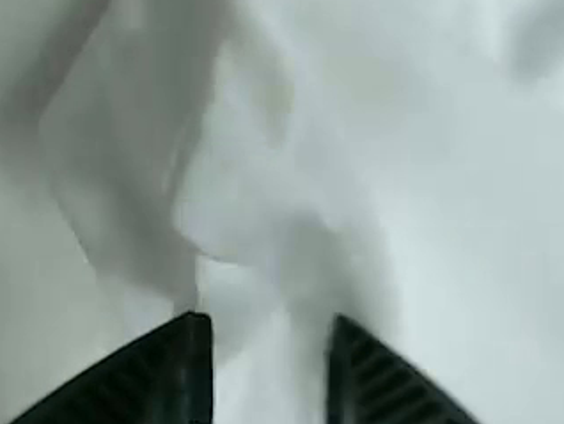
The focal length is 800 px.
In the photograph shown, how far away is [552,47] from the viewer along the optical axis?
0.139 meters

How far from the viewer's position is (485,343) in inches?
6.08

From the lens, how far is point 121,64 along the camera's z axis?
0.134 metres

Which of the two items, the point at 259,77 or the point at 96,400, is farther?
the point at 259,77

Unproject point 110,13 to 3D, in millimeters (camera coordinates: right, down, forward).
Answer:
(-28, -33, 132)

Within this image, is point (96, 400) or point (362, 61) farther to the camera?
point (362, 61)

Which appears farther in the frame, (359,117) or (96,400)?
(359,117)

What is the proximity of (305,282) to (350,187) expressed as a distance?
1.9cm

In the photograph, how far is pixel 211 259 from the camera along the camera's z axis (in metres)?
0.138

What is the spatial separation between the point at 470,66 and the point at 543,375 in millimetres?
62

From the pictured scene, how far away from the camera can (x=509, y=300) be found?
15.2cm

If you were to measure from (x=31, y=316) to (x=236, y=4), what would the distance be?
6.7cm

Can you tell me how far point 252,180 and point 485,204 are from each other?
1.69 inches

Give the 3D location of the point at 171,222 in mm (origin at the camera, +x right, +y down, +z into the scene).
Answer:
(-19, 2, 136)

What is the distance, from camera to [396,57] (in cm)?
13.9

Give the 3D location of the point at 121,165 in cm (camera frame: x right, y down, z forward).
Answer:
(-2.7, -0.8, 13.5)

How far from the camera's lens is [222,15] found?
0.440 ft

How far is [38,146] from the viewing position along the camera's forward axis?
0.138 meters

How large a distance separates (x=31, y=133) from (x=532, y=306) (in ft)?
0.319

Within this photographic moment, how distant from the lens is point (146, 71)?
0.441 feet

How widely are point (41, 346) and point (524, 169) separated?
3.70 inches
